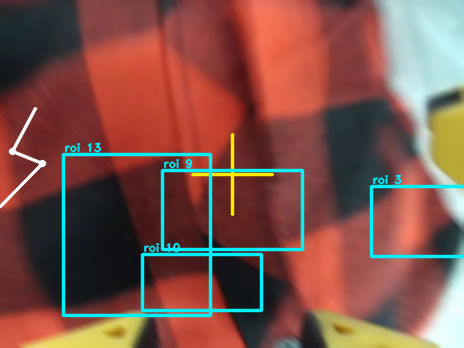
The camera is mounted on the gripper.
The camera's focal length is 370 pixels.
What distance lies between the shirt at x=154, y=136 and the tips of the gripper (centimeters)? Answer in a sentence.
I'd put it at 7 centimetres.

